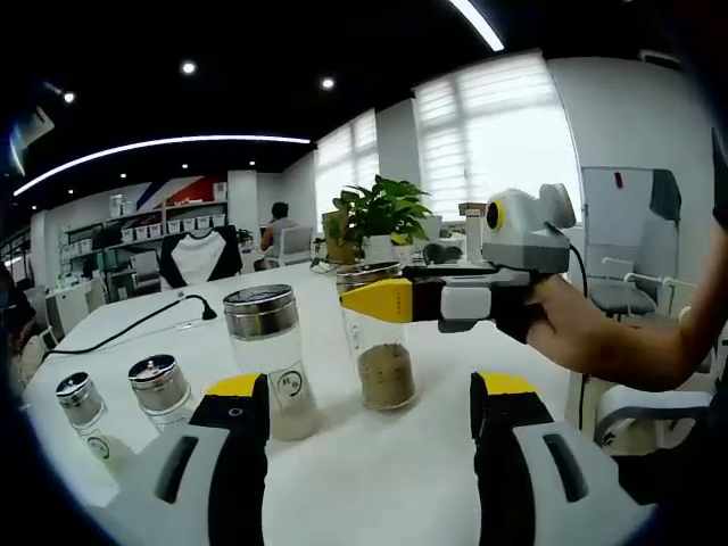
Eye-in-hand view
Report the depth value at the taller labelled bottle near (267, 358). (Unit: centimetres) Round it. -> About 14cm
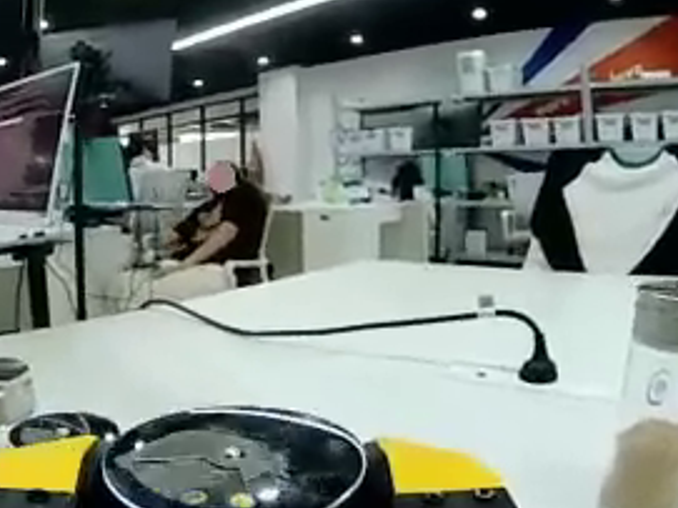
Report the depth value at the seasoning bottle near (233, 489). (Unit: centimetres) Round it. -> About 9cm
